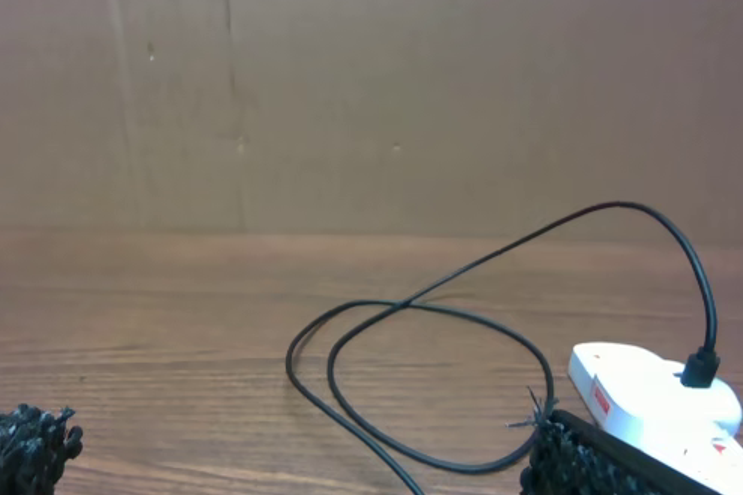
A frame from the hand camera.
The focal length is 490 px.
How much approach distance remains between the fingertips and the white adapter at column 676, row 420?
approximately 134 mm
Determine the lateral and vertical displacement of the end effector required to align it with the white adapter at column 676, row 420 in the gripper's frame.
right by 205 mm, down by 122 mm
